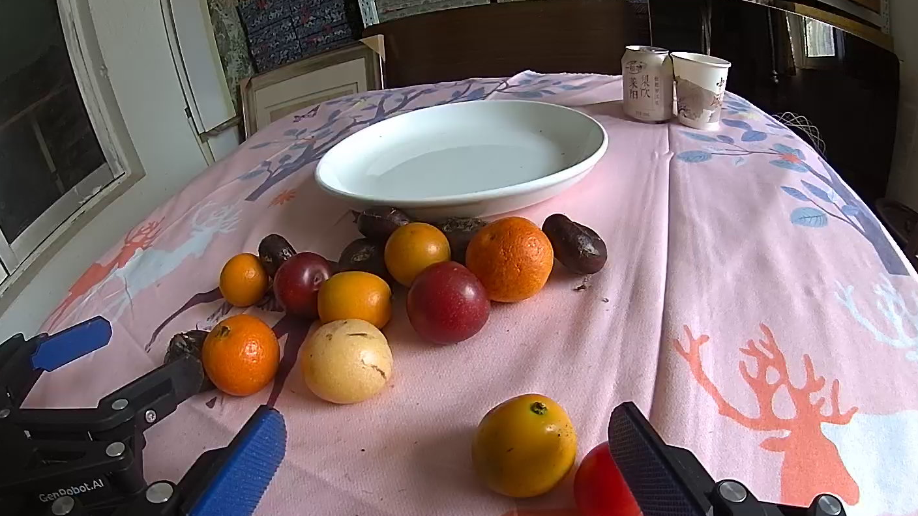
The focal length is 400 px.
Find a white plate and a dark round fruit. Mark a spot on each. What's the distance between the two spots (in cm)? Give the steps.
White plate: at (480, 157), depth ≈ 36.2 cm
Dark round fruit: at (448, 305), depth ≈ 18.4 cm
Difference in the image plane ≈ 13.6 cm
Depth difference = 36.2 - 18.4 = 17.8 cm
Distance = √(difference in the image plane² + depth difference²) = √(13.6² + 17.8²) = 22.4 cm
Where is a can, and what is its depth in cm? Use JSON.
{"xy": [647, 72], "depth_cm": 36.4}
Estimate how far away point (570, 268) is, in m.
0.213
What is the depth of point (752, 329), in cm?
16.4
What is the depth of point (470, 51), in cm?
110.9
